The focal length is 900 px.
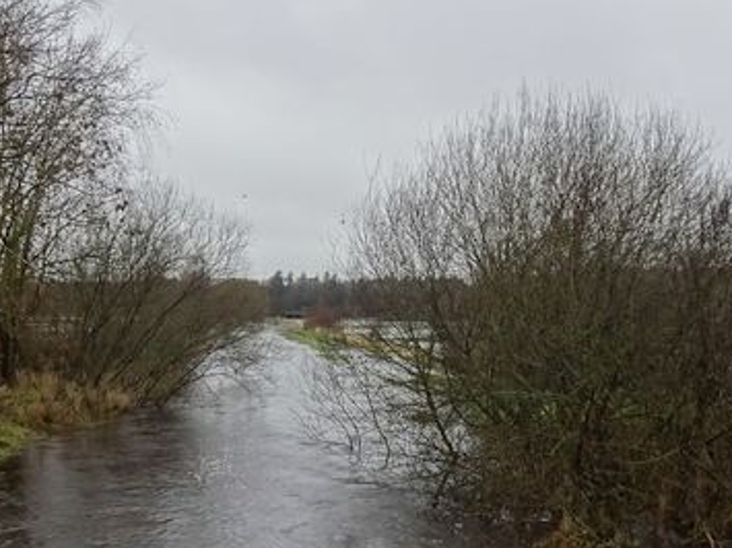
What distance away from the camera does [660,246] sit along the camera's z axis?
1195 centimetres

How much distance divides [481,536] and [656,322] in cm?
360

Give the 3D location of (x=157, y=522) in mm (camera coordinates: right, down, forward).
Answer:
(-2787, 3324, 11665)

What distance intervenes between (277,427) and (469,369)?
32.4ft

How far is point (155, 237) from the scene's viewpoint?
81.8ft

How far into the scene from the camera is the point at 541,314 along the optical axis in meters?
11.9

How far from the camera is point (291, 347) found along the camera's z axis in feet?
185

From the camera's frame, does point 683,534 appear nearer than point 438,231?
Yes

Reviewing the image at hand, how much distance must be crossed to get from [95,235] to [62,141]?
4.62 metres

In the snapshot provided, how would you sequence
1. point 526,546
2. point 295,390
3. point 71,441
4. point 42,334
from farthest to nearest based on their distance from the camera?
point 295,390
point 42,334
point 71,441
point 526,546

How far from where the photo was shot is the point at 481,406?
41.2ft

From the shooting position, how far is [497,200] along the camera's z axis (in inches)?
566

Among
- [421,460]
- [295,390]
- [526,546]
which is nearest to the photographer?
[526,546]

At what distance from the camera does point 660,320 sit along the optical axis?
436 inches

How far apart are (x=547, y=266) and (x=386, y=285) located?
11.0 ft

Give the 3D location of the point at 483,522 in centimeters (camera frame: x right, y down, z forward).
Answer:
(166, 352, 1242)

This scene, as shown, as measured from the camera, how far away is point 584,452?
11336mm

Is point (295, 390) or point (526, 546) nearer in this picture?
point (526, 546)

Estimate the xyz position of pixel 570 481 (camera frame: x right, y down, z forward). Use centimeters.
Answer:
(262, 267, 1135)

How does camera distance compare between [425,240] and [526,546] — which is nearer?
[526,546]

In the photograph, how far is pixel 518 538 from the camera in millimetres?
11530

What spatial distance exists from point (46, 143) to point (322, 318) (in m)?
11.3

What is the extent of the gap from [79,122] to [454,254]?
923 centimetres
